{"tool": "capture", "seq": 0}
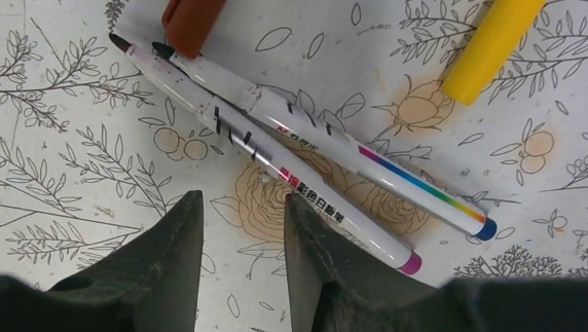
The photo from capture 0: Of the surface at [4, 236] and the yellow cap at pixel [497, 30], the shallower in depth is the yellow cap at pixel [497, 30].
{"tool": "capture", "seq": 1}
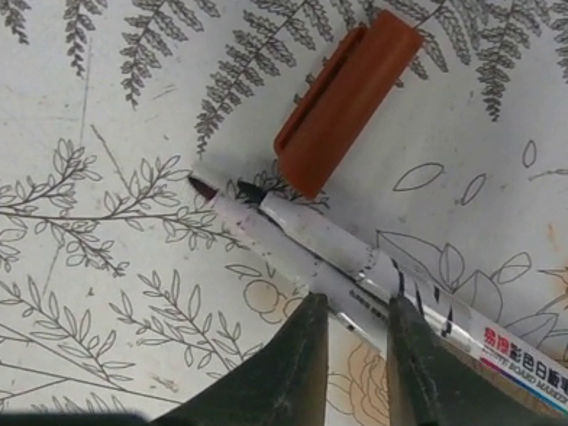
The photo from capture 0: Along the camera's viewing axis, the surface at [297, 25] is 5.4 in out.
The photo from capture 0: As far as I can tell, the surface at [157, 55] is 5.3 in from the camera.
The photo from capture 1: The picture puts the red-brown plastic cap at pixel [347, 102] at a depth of 5.2 in.
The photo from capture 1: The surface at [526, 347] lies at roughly 6.0 in from the camera.
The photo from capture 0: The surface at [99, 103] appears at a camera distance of 5.5 in.
